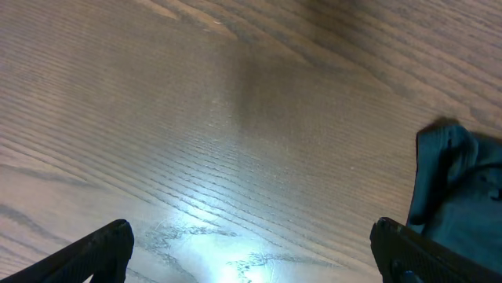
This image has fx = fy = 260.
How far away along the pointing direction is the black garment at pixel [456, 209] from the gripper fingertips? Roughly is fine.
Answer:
13 cm
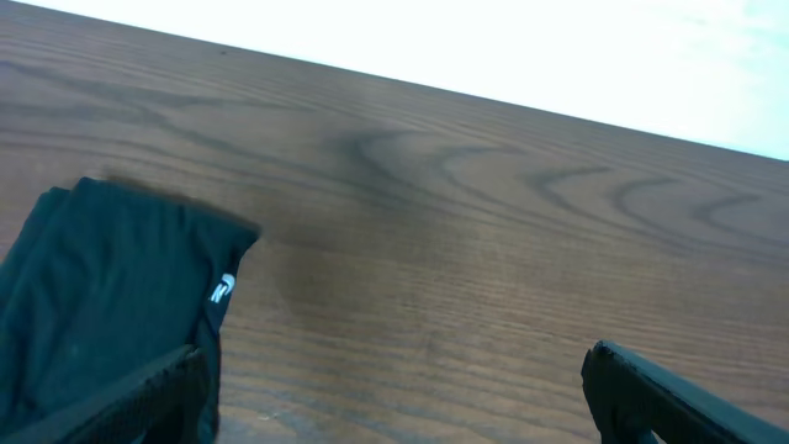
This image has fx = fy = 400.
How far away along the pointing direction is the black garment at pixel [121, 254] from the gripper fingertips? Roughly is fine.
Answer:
18 cm
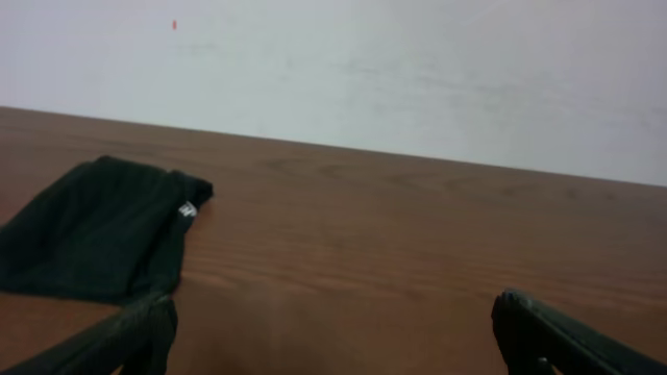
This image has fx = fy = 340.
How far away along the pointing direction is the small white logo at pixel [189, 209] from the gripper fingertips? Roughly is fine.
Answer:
26 cm
